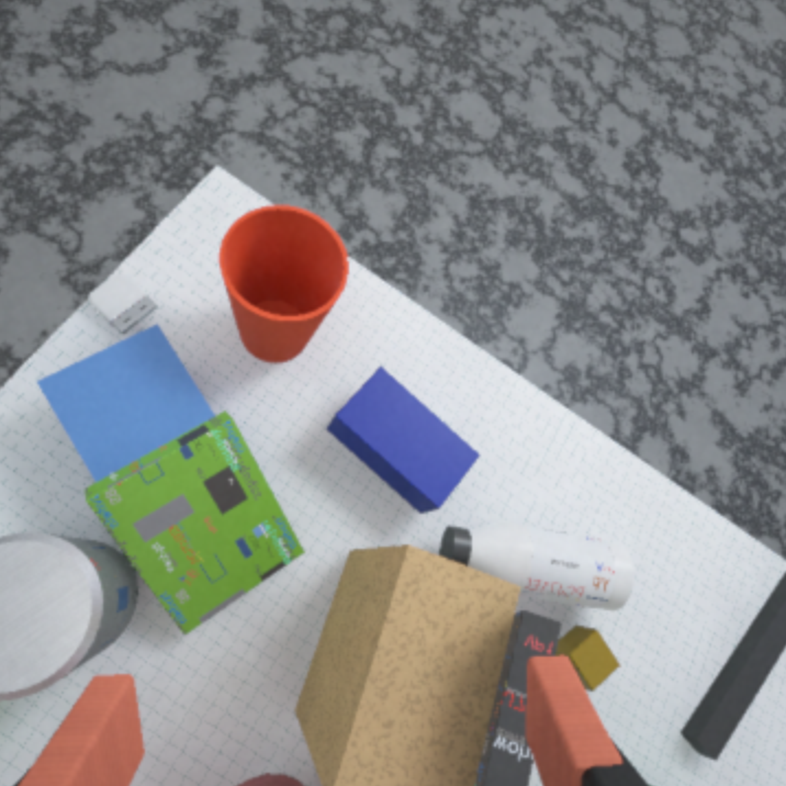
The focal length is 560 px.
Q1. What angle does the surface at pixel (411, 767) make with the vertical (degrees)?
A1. 90 deg

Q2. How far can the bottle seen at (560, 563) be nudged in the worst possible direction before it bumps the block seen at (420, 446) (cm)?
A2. 1.7 centimetres

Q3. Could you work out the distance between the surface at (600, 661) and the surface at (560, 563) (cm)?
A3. 8.0 centimetres

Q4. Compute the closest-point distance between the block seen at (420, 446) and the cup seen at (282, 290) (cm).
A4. 4.9 centimetres

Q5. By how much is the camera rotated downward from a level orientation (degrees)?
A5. 68 deg

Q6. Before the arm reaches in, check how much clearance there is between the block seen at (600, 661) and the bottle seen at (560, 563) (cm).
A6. 1.4 centimetres

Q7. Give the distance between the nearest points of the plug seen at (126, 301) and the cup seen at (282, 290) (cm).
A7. 5.9 centimetres

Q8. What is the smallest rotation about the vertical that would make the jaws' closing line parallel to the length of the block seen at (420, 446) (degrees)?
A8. 42 deg

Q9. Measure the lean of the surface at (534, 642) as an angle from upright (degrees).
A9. 69 deg

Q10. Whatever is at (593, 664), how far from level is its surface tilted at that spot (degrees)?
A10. 1 deg

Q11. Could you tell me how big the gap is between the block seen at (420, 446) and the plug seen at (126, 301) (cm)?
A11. 15.5 centimetres

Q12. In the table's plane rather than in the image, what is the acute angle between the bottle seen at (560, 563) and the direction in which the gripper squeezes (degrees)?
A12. 11 deg

